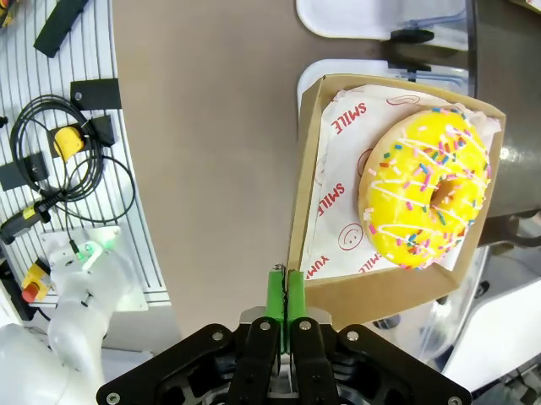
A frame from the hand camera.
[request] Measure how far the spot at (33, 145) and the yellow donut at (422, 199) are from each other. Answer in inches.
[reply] 27.5
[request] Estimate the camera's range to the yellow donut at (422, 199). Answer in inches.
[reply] 5.7
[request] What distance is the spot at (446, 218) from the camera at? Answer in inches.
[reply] 6.0
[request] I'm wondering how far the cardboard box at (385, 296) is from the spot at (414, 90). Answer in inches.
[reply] 5.7
